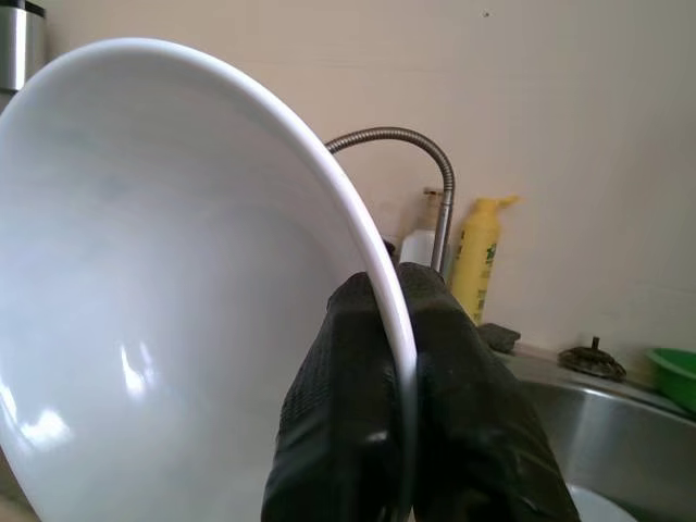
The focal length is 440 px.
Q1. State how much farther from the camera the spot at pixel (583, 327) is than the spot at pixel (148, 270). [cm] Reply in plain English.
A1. Around 45 cm deeper.

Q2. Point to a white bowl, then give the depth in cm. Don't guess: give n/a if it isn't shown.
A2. (162, 294), 14 cm

